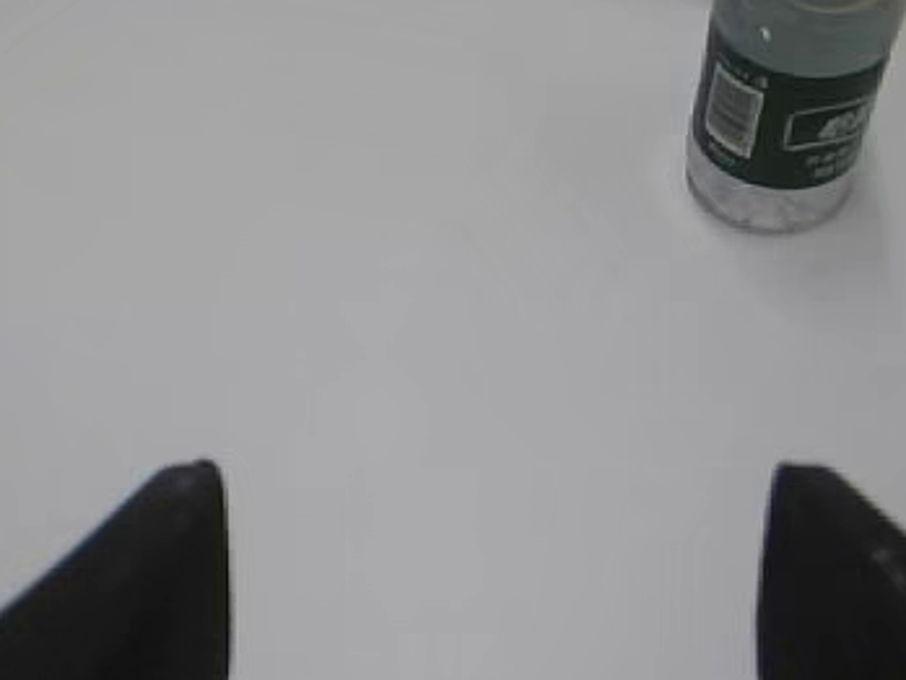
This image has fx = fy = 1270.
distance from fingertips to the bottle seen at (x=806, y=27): 11.6 inches
